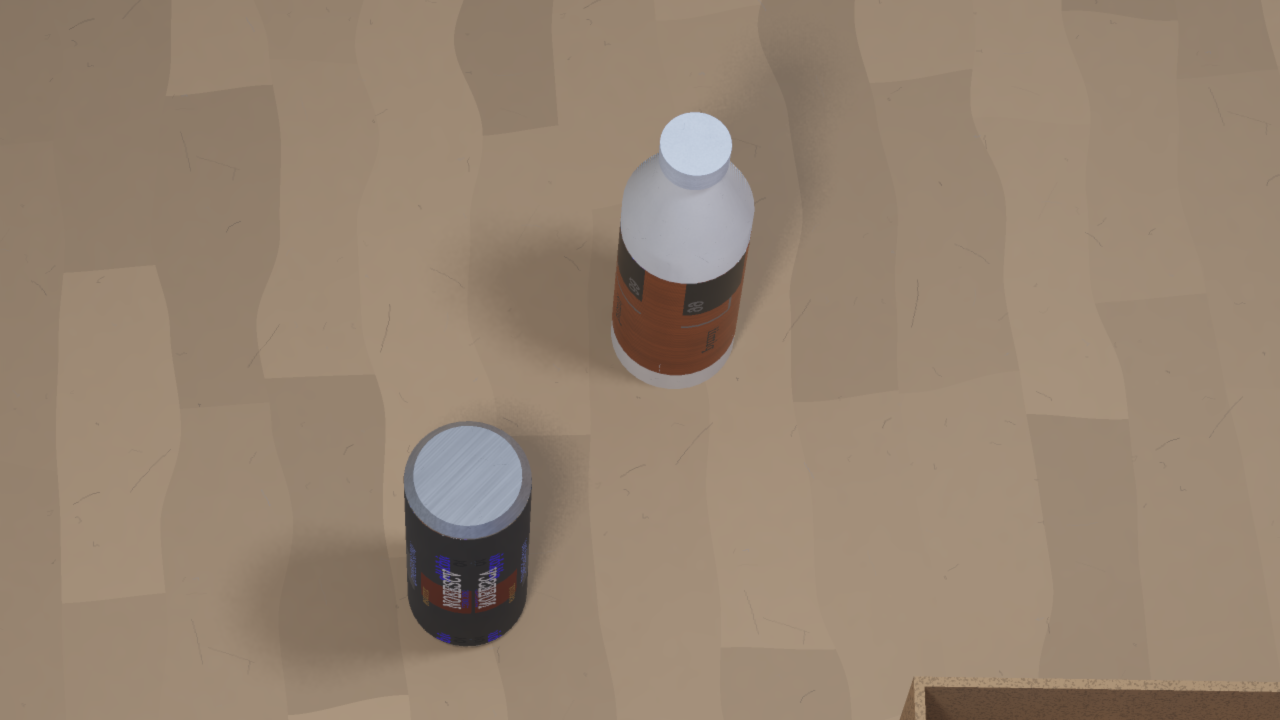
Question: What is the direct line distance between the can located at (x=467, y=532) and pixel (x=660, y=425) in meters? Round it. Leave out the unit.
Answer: 0.2

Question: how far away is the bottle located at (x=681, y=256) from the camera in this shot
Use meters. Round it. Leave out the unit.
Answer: 1.5

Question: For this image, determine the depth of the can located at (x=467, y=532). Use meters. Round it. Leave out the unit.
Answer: 1.5

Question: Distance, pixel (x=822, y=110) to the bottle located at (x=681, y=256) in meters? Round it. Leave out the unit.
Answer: 0.2

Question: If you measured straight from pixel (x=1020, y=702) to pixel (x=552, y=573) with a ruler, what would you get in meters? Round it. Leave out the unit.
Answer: 0.2

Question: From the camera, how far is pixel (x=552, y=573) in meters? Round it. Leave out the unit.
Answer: 1.6

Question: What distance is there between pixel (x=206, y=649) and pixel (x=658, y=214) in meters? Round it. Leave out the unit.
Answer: 0.3

